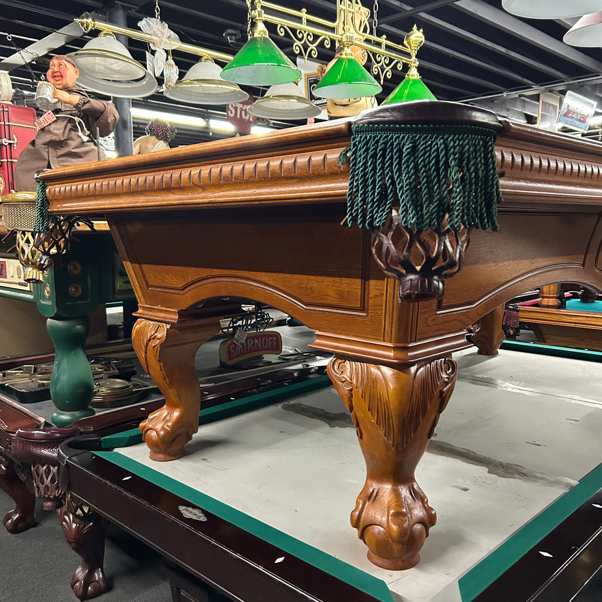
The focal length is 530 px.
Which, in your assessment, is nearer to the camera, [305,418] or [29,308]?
[305,418]

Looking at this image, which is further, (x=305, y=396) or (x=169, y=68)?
(x=169, y=68)

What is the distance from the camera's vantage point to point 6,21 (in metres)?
5.25

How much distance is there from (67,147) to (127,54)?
1.48 meters

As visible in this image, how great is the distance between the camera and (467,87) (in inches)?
325

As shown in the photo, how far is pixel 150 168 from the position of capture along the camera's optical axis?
0.97 m

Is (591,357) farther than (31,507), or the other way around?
(591,357)

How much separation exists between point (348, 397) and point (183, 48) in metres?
3.20

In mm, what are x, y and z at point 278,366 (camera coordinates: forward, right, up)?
(2578, -107, -317)

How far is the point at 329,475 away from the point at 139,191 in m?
0.72

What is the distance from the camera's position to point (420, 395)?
779 mm

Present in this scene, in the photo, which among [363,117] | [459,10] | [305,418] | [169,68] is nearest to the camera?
[363,117]

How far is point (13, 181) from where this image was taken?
2436 millimetres

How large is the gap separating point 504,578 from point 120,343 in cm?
233

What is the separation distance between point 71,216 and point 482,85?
796 cm

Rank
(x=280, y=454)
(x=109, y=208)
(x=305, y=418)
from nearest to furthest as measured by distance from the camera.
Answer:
1. (x=109, y=208)
2. (x=280, y=454)
3. (x=305, y=418)

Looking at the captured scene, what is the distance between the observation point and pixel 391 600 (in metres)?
0.72

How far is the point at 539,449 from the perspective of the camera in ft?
4.42

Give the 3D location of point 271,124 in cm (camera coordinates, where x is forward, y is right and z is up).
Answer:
(931, -51, 308)

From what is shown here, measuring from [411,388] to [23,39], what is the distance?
21.7ft

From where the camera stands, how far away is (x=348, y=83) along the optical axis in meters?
2.89

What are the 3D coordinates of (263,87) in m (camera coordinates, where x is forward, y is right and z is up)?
(7.90, -0.55, 3.16)

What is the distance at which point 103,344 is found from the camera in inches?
106
